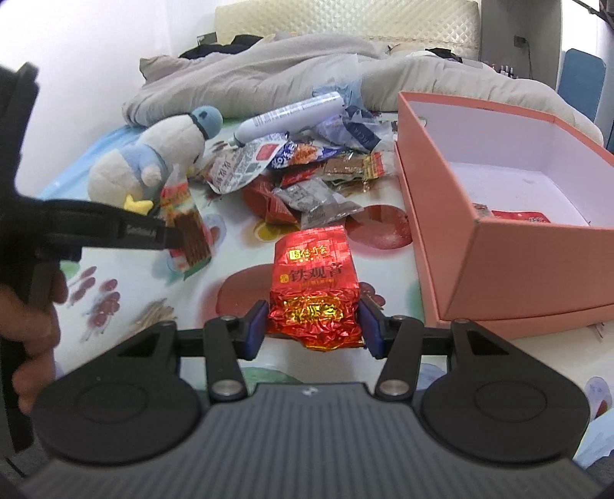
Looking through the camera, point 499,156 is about 405 millimeters away.
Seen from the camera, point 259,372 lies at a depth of 195 millimeters.
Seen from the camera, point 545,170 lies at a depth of 388 millimeters.
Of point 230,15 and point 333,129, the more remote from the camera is point 230,15.
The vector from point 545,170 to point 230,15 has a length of 2037 millimeters.
